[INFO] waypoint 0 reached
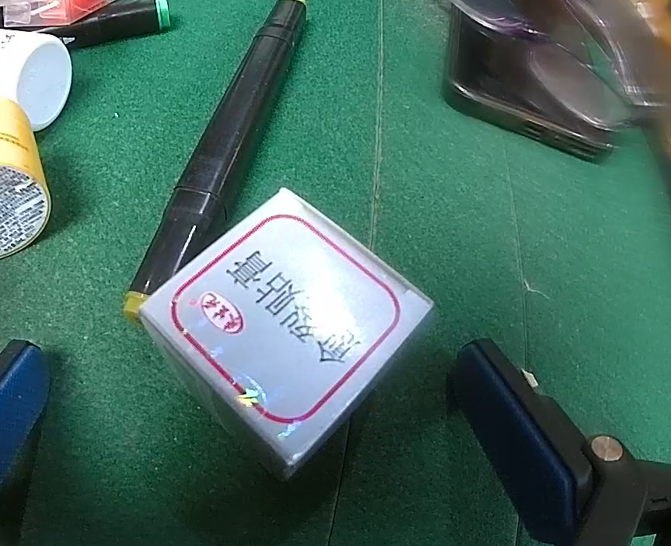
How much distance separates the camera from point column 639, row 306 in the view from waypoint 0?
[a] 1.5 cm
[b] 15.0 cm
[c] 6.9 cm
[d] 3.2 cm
[b]
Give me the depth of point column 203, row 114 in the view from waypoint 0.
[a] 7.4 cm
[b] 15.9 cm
[b]
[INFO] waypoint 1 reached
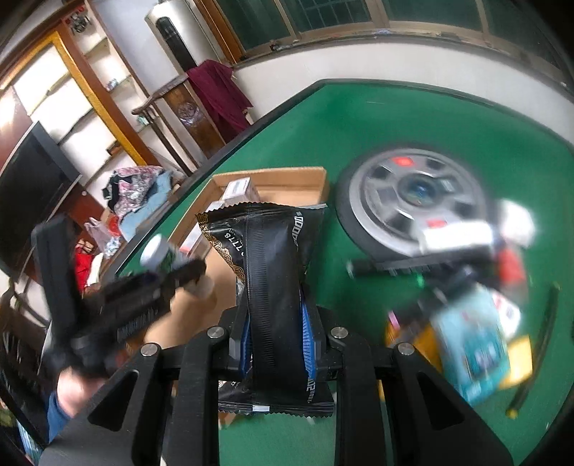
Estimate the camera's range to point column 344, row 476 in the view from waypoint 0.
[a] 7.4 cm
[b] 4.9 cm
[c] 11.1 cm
[c]
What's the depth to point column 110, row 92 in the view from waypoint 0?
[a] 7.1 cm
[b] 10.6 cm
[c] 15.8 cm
[c]
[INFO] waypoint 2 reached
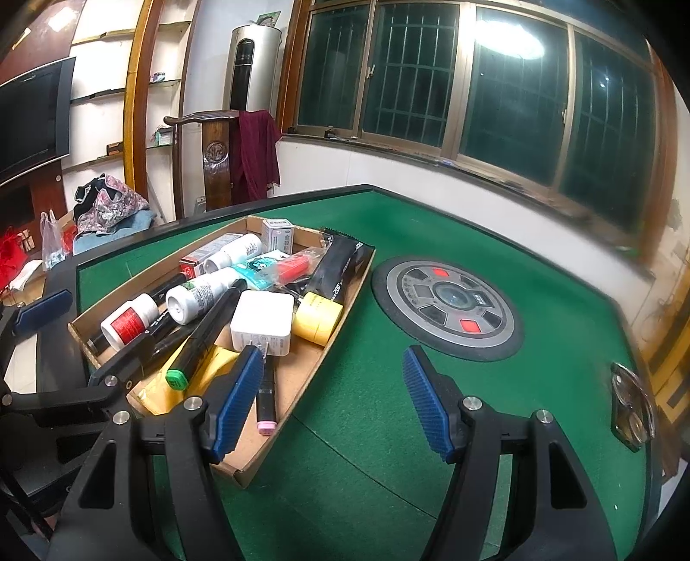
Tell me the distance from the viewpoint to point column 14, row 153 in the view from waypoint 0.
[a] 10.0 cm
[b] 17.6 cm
[a]
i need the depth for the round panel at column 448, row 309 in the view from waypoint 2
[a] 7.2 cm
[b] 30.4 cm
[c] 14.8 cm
[b]
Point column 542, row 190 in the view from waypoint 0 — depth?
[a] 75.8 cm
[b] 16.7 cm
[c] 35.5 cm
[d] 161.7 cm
[b]
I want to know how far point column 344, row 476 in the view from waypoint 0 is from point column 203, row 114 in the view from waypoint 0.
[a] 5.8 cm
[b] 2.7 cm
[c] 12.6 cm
[c]
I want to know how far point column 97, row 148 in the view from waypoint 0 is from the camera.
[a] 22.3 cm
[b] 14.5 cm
[b]
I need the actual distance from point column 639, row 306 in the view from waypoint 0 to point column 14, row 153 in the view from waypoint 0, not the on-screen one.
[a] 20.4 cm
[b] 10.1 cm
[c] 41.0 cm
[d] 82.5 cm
[a]
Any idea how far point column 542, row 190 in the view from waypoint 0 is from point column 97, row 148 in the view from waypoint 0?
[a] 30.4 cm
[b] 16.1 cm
[b]
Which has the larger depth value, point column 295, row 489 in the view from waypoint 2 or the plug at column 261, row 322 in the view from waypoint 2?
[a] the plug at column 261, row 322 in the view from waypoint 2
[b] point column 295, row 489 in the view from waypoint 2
[a]
